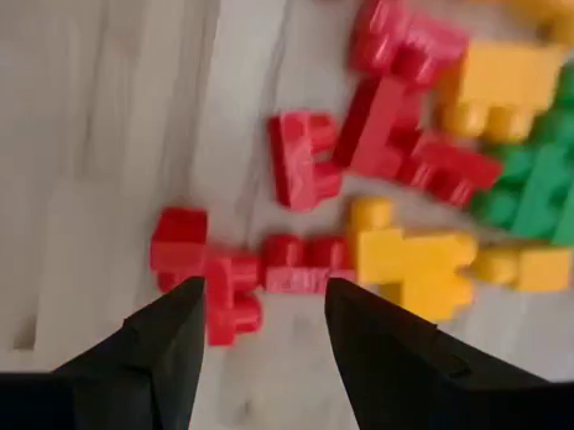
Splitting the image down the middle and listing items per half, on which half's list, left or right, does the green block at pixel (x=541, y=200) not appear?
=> Left.
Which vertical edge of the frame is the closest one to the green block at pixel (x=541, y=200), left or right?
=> Right.
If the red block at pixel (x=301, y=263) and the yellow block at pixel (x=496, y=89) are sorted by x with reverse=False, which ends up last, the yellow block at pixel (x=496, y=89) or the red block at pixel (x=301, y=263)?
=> The yellow block.
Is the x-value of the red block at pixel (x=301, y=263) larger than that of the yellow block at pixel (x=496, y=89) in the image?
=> No.
